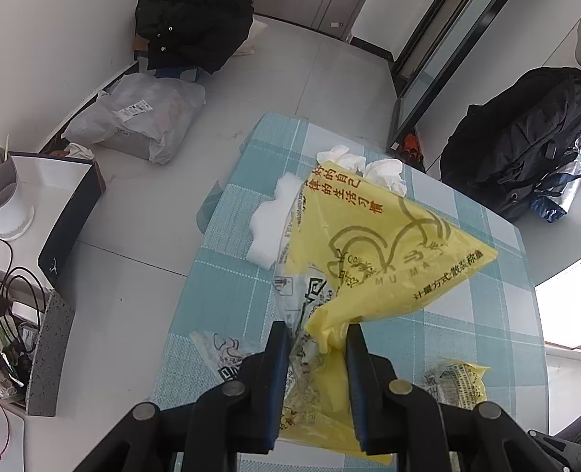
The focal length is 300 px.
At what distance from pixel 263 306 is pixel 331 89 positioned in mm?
1404

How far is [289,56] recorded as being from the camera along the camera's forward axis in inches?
57.51

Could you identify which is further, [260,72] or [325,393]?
[260,72]

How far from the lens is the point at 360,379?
3.06 inches

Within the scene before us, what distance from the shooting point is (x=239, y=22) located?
2.778 ft

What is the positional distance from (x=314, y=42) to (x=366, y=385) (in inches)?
85.96

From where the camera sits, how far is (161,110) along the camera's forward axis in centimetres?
73.4

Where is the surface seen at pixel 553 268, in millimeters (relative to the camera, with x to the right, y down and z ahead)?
(518, 53, 408)

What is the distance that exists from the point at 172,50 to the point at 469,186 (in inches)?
36.60

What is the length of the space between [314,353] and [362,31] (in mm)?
2517

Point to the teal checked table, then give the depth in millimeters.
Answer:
(228,288), 212 millimeters

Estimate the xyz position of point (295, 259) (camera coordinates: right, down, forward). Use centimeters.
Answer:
(0.2, 1.0, 12.3)

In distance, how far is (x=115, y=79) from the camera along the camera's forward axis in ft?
2.771

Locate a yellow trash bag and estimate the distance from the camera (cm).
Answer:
[391, 250], 10.8 cm

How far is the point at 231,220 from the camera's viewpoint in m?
0.244

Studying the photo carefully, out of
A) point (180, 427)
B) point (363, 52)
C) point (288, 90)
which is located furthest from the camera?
point (363, 52)

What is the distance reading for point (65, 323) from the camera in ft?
1.521

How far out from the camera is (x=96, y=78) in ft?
2.459

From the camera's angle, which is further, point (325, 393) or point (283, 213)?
point (283, 213)
